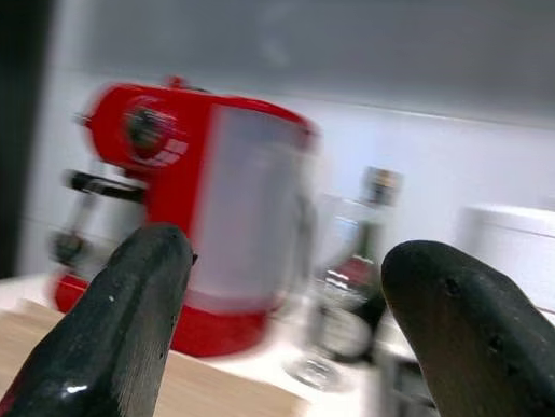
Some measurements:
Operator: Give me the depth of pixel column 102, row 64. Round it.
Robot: 78 centimeters
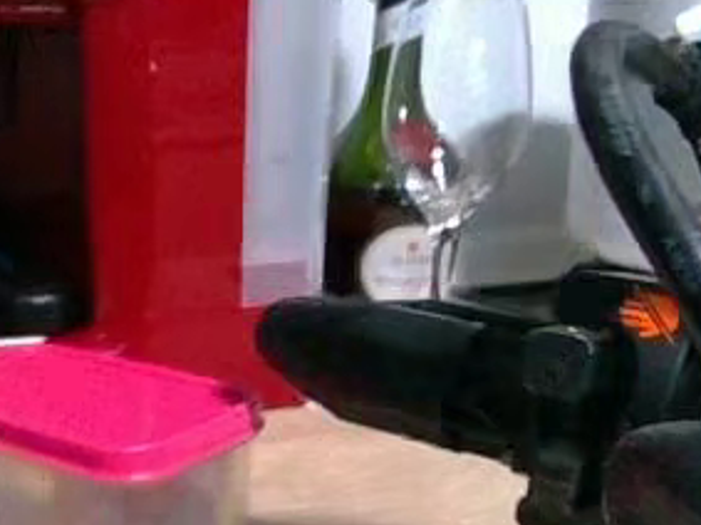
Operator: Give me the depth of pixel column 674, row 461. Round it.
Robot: 10 centimeters
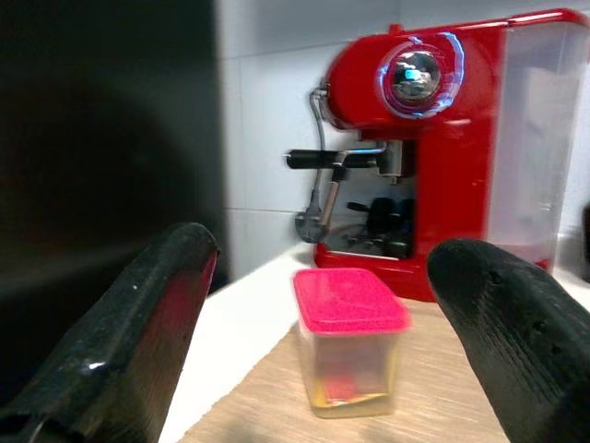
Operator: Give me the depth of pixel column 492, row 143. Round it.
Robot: 36 centimeters
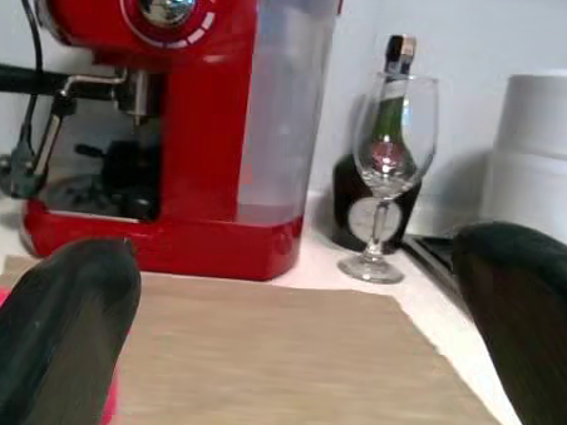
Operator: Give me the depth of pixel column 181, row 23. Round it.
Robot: 39 centimeters
